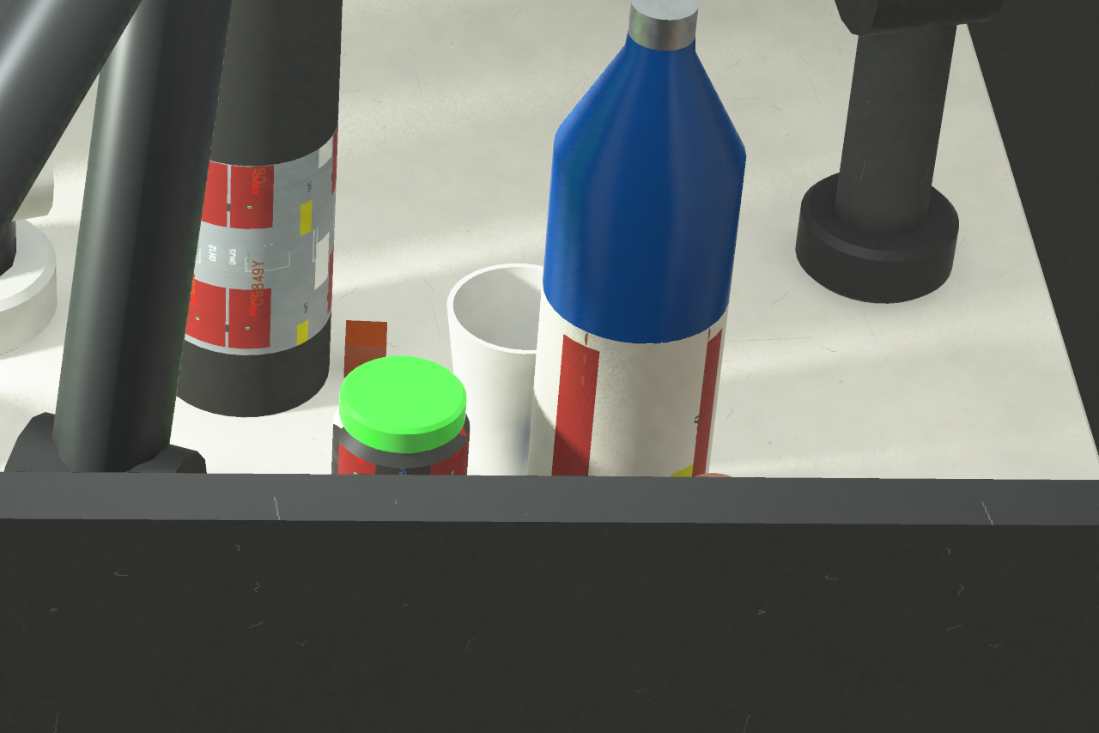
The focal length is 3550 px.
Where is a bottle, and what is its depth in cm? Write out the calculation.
Position in the image: (638, 263)
Opposite edges: (546, 232), (735, 247)
Apparent size = √((735 - 546)² + (247 - 232)²) = 190 px
Real size ≈ 8.7 cm
Depth = focal length × real size / apparent size = 3550 × 8.7 / 190 = 162.6 cm
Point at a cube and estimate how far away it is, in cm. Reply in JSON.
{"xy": [363, 343], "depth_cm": 183.3}
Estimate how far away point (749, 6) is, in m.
2.165
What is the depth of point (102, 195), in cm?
152.2
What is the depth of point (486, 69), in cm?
208.9
